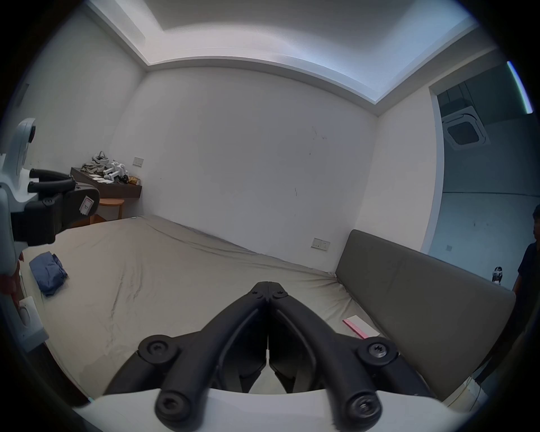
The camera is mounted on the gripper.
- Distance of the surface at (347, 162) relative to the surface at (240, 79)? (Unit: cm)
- 145.1 cm
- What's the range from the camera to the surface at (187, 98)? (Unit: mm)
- 1304 mm
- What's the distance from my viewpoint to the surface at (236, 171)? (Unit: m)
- 1.397 m
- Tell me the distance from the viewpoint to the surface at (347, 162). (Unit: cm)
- 139.9 cm
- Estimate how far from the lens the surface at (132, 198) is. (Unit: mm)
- 1393 mm
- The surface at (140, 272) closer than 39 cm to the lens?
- no
